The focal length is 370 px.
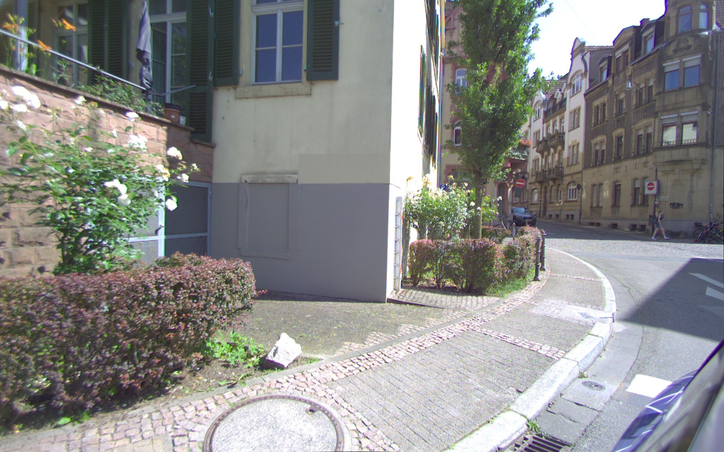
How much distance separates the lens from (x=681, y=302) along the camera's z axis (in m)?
6.65

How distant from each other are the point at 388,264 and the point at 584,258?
10181 mm

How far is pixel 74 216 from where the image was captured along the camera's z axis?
274 cm

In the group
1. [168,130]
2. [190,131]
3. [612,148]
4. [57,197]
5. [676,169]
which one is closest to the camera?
[57,197]

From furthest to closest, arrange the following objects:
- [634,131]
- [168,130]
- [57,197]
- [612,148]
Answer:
[612,148] → [634,131] → [168,130] → [57,197]

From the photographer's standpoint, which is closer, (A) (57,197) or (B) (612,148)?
(A) (57,197)

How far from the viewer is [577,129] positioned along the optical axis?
3621cm

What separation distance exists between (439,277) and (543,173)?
41.3 meters

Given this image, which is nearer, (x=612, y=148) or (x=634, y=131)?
(x=634, y=131)

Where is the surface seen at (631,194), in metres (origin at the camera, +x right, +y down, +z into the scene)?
(20.34, -1.97, 27.82)

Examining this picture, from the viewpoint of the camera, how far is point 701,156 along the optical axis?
72.8 feet

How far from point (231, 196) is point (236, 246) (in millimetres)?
801

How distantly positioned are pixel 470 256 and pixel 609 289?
3049 millimetres

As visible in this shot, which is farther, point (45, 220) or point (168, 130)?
point (168, 130)

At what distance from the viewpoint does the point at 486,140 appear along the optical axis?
36.6ft

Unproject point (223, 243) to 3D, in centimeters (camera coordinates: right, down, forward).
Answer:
(-223, 35, 622)

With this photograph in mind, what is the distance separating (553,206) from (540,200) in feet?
11.0

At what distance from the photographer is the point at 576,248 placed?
15883 millimetres

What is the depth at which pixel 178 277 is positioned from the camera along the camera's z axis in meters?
6.08

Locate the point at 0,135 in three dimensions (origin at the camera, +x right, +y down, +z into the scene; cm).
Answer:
(-317, -74, 333)

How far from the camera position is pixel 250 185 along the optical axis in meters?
6.09

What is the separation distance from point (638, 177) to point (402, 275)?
28.5 m

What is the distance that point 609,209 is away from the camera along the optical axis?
3058cm
